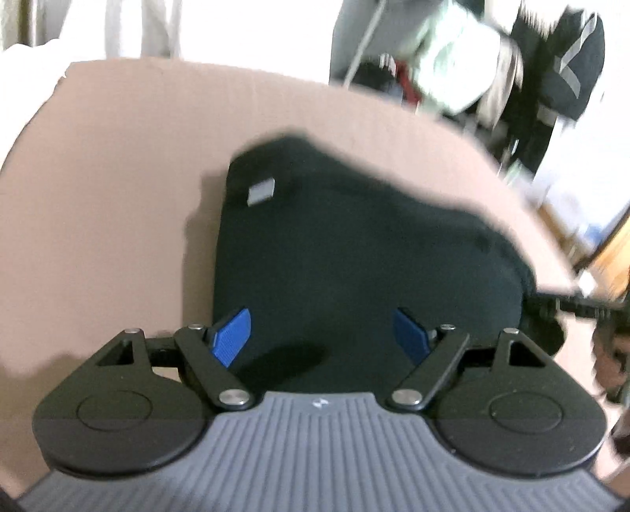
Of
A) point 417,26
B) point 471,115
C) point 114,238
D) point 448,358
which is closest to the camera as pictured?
point 448,358

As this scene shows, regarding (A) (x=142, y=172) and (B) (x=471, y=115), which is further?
(B) (x=471, y=115)

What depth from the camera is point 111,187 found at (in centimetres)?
21.7

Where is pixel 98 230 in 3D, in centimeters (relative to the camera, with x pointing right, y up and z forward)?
(-18.4, 2.2, 18.8)

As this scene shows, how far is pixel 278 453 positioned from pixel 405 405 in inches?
1.24

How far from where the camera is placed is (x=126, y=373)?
6.3 cm

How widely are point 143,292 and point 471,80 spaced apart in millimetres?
1405

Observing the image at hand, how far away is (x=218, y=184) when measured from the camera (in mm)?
269

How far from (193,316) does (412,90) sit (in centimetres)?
126.0

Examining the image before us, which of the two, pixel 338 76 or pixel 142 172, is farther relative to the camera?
pixel 338 76

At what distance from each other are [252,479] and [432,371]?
0.181 ft

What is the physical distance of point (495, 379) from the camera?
6.3 centimetres

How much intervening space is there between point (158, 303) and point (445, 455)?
192 mm

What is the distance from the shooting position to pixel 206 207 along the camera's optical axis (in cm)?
24.6

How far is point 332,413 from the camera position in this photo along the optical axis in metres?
0.060

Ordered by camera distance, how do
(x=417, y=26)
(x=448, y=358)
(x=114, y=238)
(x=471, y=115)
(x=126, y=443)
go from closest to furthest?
(x=126, y=443), (x=448, y=358), (x=114, y=238), (x=417, y=26), (x=471, y=115)

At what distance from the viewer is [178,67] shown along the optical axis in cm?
42.0

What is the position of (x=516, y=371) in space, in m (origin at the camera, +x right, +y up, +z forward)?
(0.054, -0.032, 0.065)

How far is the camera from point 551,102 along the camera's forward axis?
41.52 inches

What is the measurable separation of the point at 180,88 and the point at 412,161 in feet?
1.329

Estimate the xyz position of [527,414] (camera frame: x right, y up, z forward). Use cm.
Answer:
(4.8, -3.7, 4.9)

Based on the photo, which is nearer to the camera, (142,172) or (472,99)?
(142,172)

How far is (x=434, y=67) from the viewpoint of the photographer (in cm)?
99.1
